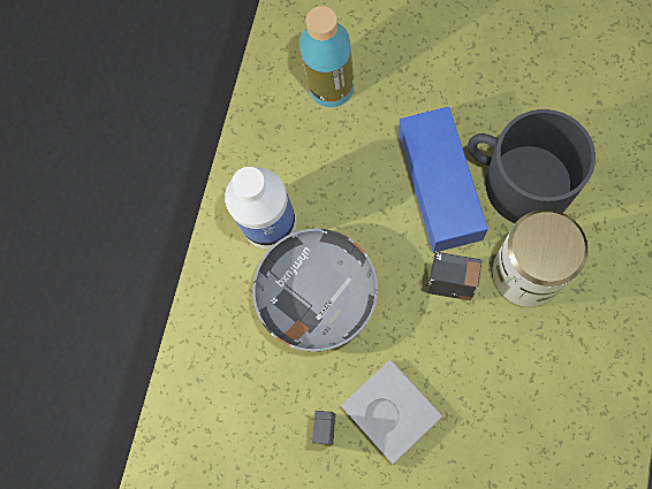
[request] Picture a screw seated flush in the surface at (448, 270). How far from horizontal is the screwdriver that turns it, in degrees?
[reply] 90 deg
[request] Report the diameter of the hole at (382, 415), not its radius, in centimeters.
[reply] 3 centimeters
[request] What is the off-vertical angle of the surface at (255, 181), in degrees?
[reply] 90 deg
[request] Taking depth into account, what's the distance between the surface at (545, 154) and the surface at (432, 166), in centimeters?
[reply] 14 centimeters
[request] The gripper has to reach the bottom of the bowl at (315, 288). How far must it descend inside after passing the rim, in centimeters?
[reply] 3 centimeters
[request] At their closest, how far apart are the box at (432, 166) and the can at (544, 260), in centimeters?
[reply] 2 centimeters
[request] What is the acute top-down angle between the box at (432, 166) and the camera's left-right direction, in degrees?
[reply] 76 deg
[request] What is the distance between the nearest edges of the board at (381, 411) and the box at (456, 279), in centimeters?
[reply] 8 centimeters
